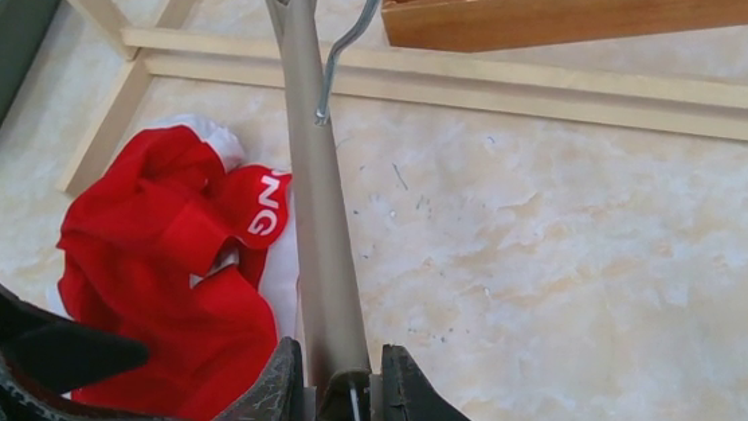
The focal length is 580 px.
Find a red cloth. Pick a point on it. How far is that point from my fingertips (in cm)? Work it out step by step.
Where the fingertips would meet: pixel (355, 354), depth ≈ 14.9 cm
Red cloth: pixel (171, 210), depth ≈ 35.7 cm
Forward = object depth - fingertip depth = 35.7 - 14.9 = 20.8 cm
Right of the fingertips ≈ -11.9 cm
Down from the fingertips ≈ -6.0 cm
Distance = sqrt(forward^2 + right^2 + down^2) = sqrt(20.8^2 + (-11.9)^2 + (-6.0)^2) = 24.7 cm
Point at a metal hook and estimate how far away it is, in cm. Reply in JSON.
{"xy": [325, 112], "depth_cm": 19.1}
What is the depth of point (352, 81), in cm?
42.4
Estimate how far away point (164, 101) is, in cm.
49.0
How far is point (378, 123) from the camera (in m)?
0.422
